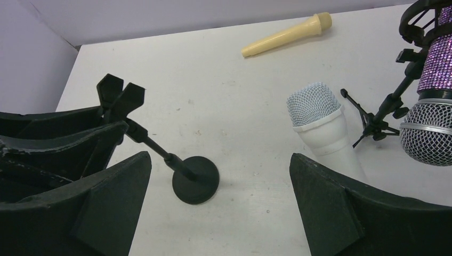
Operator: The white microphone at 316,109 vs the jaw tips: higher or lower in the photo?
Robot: higher
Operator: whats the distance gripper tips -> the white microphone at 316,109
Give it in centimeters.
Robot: 10.3
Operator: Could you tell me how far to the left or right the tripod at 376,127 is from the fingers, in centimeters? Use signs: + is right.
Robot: 28.6
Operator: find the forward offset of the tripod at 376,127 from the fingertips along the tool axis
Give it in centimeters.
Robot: 19.1
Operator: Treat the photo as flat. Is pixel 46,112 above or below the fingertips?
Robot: above
